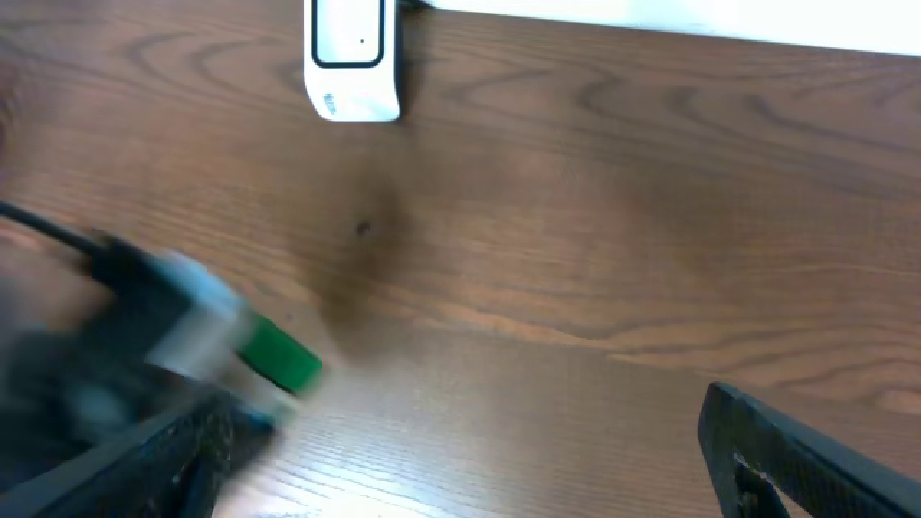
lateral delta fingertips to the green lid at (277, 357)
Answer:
11.0 cm left
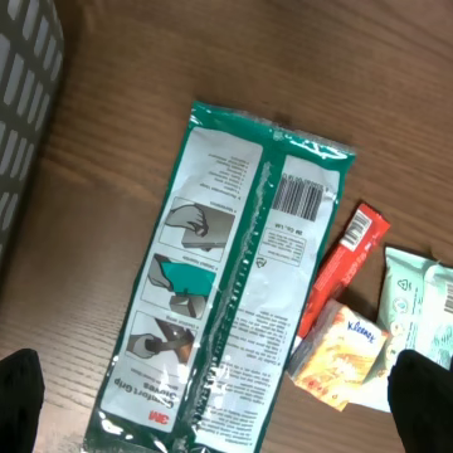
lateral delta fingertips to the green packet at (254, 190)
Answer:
3.2 cm right
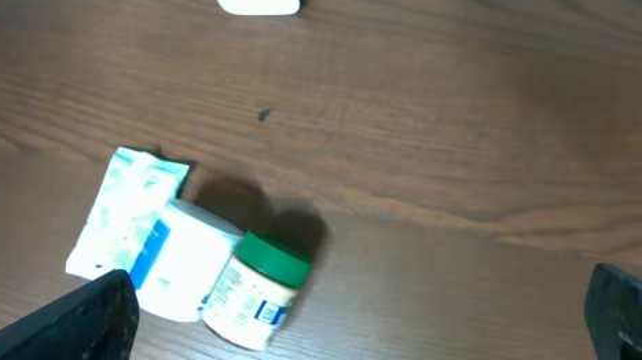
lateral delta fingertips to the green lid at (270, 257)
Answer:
7.2 cm left
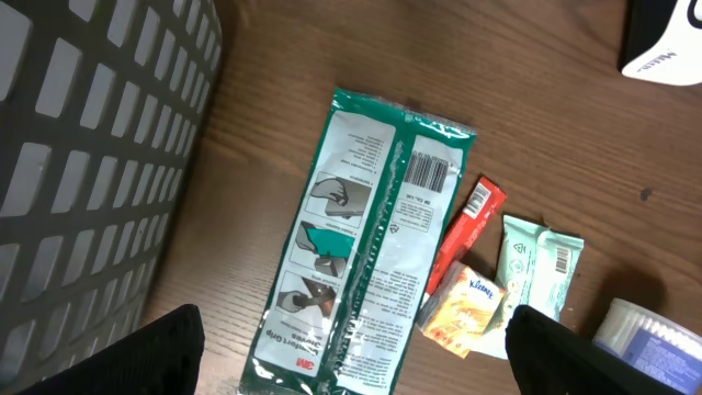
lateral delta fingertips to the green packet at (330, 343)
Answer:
2.1 cm left
